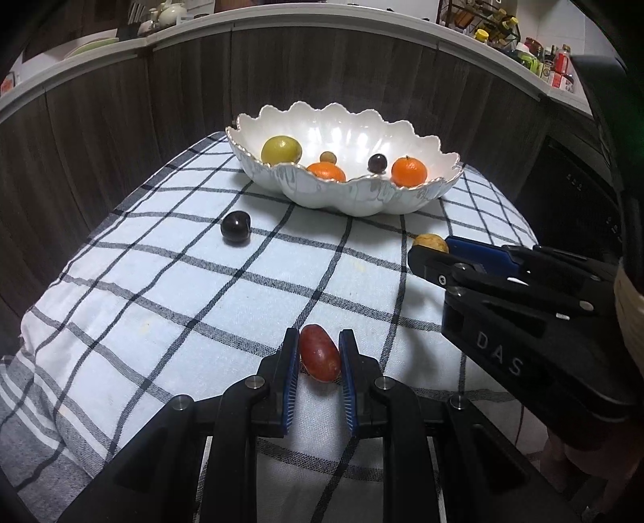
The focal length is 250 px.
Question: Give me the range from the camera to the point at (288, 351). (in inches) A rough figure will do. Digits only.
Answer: 4

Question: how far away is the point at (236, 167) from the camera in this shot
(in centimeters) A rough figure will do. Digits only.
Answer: 30

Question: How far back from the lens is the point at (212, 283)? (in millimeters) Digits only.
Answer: 176

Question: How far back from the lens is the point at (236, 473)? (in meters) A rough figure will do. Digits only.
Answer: 0.04

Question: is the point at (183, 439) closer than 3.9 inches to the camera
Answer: Yes.

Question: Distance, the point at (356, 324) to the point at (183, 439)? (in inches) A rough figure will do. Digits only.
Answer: 5

